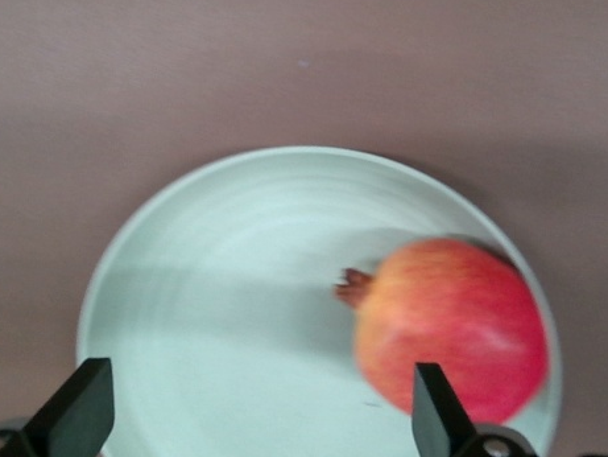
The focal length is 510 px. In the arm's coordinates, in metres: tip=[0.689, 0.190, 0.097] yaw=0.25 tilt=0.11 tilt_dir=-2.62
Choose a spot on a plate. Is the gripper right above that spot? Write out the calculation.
Plate: pixel (247, 402)
Where the gripper would land: (295, 284)
Gap right in the picture ≈ -0.025 m
Gap up in the picture ≈ -0.062 m
Picture right, in the arm's axes = (cos(yaw), sin(yaw)) = (cos(0.25), sin(0.25)) = (0.969, 0.247)
Picture up, in the arm's axes = (-sin(yaw), cos(yaw)) = (-0.247, 0.969)
Move = gap right * picture right + gap up * picture up = -0.025 * (0.969, 0.247) + (-0.062) * (-0.247, 0.969) = (-0.009, -0.066) m
Goal = tip + move = (0.689, 0.190) + (-0.009, -0.066) = (0.680, 0.124) m
Length of the move = sqrt((-0.009)^2 + (-0.066)^2) = 0.067 m
Lined up (within 0.02 m)? 0.067 >= 0.02, so no
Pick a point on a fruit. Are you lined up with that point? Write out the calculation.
Fruit: pixel (443, 301)
Where the gripper would land: (295, 284)
Gap right in the picture ≈ 0.060 m
Gap up in the picture ≈ 0.014 m (measured parallel to the ground, though from here the point appears below the landing spot)
Picture right, in the arm's axes = (cos(yaw), sin(yaw)) = (cos(0.25), sin(0.25)) = (0.969, 0.247)
Picture up, in the arm's axes = (-sin(yaw), cos(yaw)) = (-0.247, 0.969)
Move = gap right * picture right + gap up * picture up = 0.060 * (0.969, 0.247) + 0.014 * (-0.247, 0.969) = (0.055, 0.028) m
Goal = tip + move = (0.689, 0.190) + (0.055, 0.028) = (0.744, 0.218) m
Length of the move = sqrt(0.055^2 + 0.028^2) = 0.062 m
Lined up (within 0.02 m)? 0.062 >= 0.02, so no
